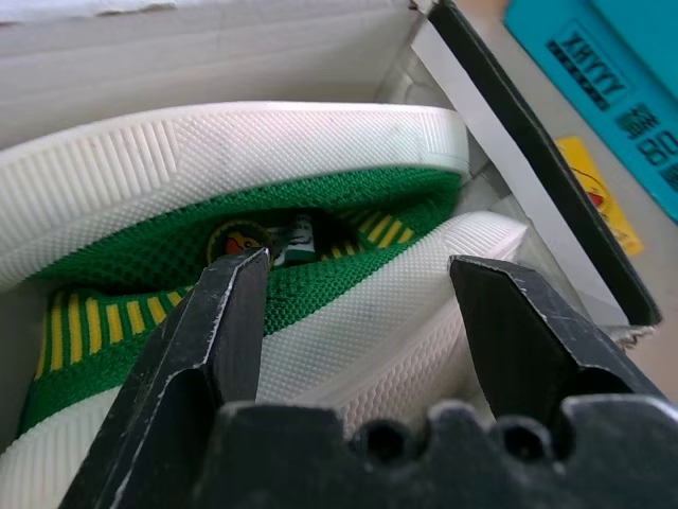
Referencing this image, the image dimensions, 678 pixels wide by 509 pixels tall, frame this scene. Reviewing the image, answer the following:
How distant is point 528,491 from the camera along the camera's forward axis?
0.150ft

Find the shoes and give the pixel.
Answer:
(245, 244)

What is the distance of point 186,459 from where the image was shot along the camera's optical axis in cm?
6.0

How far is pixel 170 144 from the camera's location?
10.1cm

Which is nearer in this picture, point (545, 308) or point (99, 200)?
point (545, 308)

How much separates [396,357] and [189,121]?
0.08m

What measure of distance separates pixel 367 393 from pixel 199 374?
0.156 ft

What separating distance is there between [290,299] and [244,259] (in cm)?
2.7

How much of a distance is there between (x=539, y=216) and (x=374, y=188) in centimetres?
5.2

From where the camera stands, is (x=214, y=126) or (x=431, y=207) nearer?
(x=214, y=126)

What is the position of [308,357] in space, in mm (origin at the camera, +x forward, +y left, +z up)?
(97, 6, -24)

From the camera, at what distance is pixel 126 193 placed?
100 millimetres

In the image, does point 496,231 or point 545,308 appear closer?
point 545,308

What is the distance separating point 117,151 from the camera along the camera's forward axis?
0.10 metres

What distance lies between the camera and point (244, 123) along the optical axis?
108 mm

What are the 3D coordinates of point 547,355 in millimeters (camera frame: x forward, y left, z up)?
(66, -34, -16)

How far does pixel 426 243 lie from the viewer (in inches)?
4.81

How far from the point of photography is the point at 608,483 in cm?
4.7
